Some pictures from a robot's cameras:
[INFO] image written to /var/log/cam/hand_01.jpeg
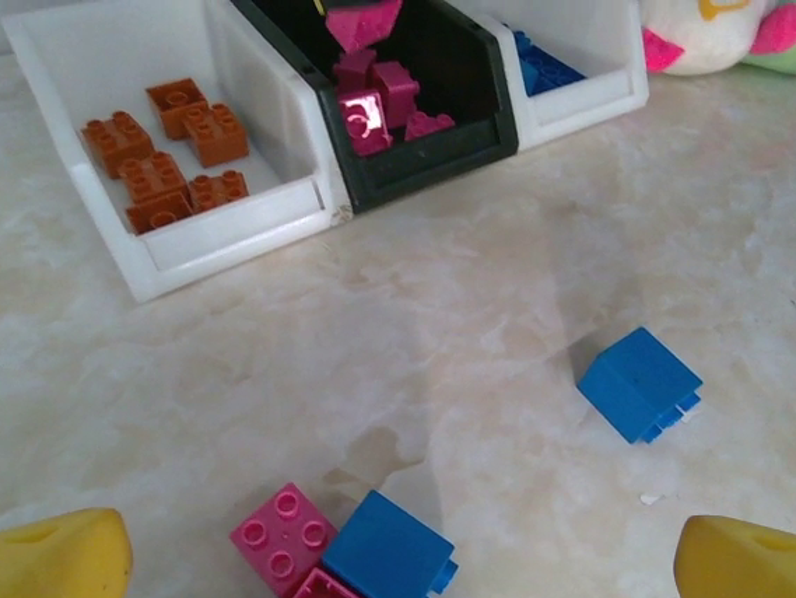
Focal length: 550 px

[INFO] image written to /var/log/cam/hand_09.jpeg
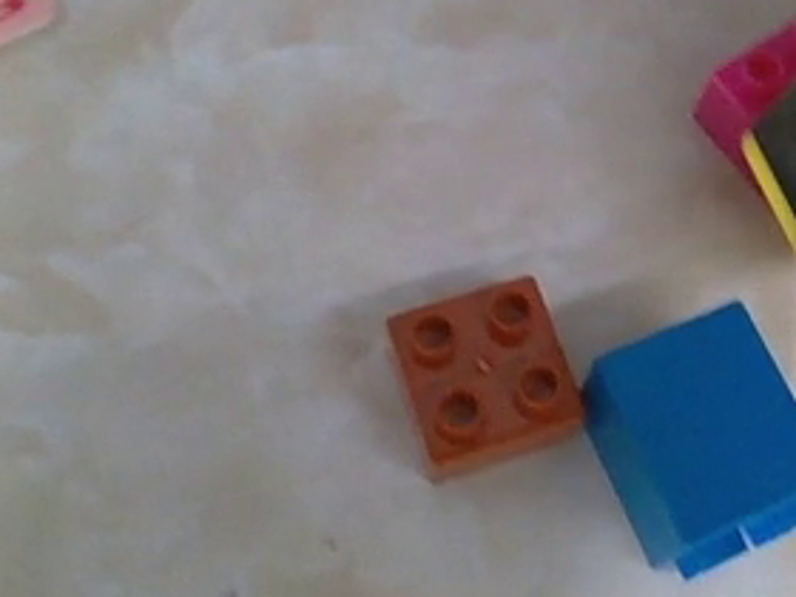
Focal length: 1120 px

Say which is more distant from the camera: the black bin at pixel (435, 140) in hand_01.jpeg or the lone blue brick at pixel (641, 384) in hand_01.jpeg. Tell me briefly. The black bin.
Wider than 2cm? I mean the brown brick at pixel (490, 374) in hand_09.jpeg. Yes.
